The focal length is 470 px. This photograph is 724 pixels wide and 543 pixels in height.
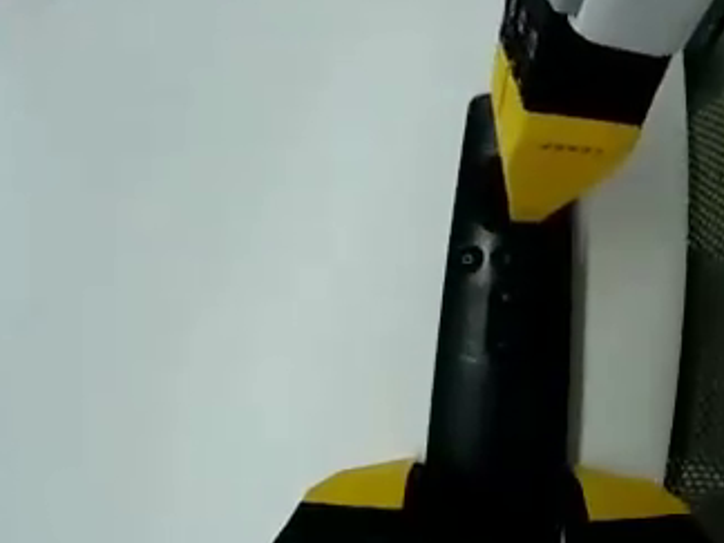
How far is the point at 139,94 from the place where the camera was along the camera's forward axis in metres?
0.237

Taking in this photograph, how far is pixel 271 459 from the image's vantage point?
14.6 cm

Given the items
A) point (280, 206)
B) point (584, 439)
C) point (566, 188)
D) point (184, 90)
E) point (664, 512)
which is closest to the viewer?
point (664, 512)

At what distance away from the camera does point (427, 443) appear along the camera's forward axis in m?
0.130

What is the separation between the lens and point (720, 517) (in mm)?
100

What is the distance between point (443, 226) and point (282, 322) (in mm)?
65

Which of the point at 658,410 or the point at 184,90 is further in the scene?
the point at 184,90

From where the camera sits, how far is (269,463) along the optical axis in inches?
5.74

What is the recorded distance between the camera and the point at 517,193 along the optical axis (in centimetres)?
10.6

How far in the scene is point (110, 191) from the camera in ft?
0.697

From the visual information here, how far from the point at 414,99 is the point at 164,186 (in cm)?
11.9

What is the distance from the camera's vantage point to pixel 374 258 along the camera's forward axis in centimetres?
16.2

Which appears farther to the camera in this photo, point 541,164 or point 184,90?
point 184,90

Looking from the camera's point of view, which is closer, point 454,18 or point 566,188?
point 566,188

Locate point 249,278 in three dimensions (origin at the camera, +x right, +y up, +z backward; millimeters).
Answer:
(-42, -3, -172)

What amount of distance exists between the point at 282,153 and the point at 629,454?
16.8 centimetres

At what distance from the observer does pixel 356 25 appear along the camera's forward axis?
212 millimetres

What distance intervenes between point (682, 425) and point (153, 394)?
184 millimetres

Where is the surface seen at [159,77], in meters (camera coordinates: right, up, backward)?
(-0.123, 0.103, -0.238)

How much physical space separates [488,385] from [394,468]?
0.038 metres

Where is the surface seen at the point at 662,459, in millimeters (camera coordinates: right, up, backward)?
(86, -60, -114)

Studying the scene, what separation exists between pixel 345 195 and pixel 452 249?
0.050m

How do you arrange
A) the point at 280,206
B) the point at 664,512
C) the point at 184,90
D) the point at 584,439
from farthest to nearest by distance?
1. the point at 184,90
2. the point at 280,206
3. the point at 584,439
4. the point at 664,512
